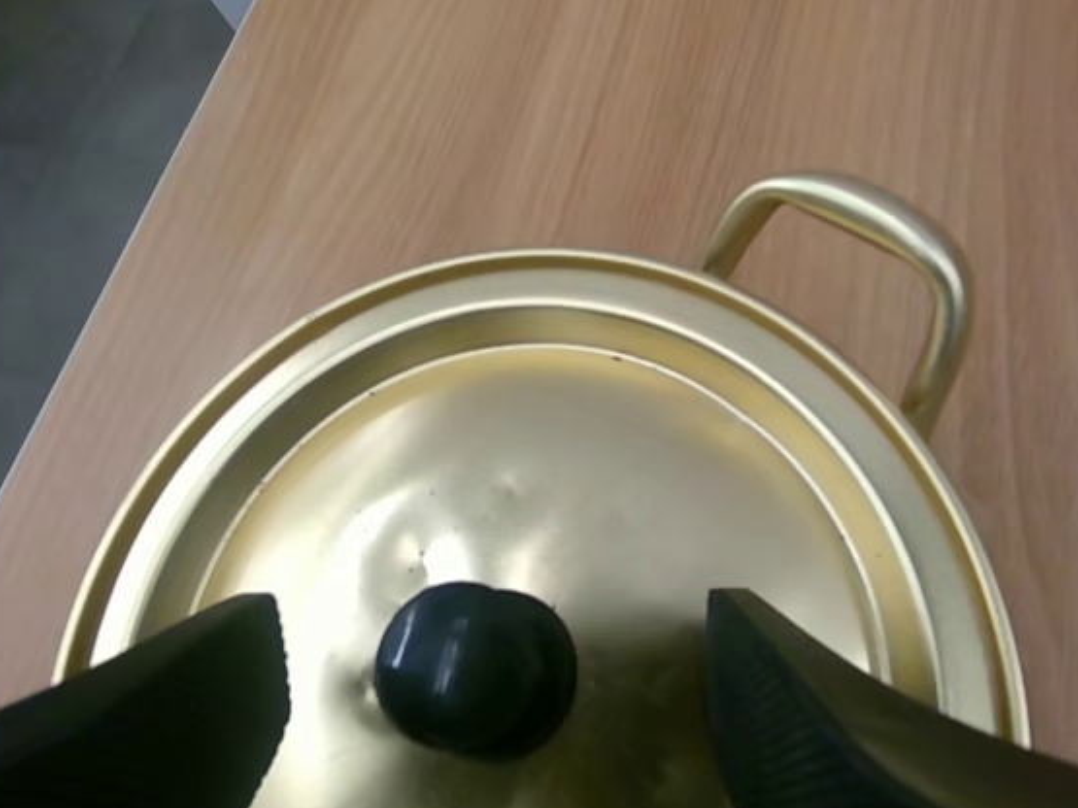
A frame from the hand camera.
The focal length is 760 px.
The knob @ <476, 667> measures 3.2 cm across.
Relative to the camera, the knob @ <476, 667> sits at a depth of 10.6 cm.
